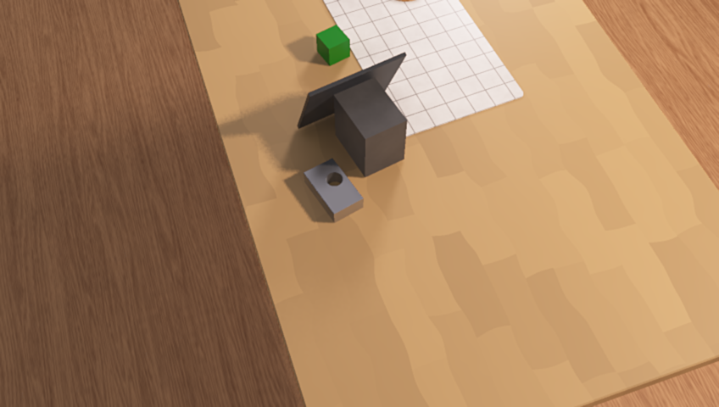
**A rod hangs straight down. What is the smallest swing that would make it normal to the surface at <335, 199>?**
~0 deg

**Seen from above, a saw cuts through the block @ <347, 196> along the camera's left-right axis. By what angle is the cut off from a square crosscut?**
~33 deg

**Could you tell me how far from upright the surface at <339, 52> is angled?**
~0 deg

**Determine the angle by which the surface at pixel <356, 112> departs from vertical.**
~90 deg

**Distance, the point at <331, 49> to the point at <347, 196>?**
~27.4 cm

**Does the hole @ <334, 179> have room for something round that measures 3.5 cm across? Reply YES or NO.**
NO

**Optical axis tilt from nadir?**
~33 deg

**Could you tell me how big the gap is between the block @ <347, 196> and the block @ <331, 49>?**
~20.2 cm

